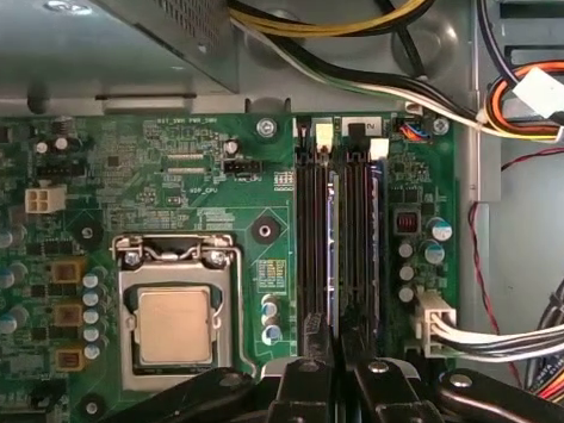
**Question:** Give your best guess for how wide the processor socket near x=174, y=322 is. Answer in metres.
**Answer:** 0.031 metres

